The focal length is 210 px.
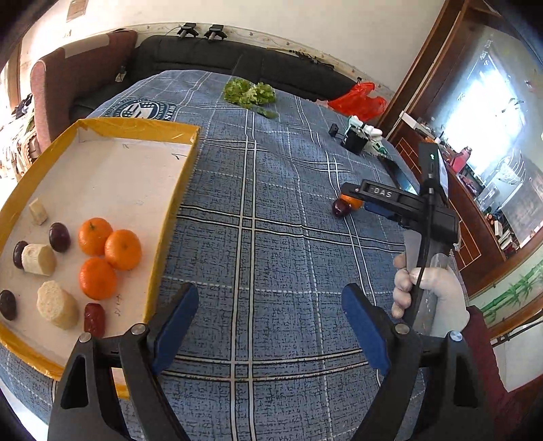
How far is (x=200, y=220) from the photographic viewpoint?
0.712 feet

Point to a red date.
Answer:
(94, 319)

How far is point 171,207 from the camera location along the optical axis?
0.550 ft

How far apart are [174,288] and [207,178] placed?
15.1 cm

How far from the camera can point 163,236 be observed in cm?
14.7

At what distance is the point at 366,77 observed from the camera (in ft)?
4.317

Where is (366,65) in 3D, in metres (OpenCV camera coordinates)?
(0.815, -1.378, 1.230)

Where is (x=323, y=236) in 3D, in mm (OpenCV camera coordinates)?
(68, 11, 262)

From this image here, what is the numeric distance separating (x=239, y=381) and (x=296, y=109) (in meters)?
0.624

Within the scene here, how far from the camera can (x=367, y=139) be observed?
0.436 meters

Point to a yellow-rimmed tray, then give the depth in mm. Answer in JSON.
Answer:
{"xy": [176, 190], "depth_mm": 180}

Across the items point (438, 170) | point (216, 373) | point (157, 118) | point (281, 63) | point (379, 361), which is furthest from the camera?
point (281, 63)

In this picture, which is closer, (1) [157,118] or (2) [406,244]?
(2) [406,244]

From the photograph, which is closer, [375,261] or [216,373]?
[216,373]

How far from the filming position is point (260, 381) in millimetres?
136

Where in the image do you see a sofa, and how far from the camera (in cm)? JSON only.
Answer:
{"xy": [238, 61], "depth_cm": 106.8}

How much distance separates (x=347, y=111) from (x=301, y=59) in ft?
1.955

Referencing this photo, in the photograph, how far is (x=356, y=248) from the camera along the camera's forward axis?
0.270 meters

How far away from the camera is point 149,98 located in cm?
34.3

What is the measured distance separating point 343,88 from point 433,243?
5.240 feet
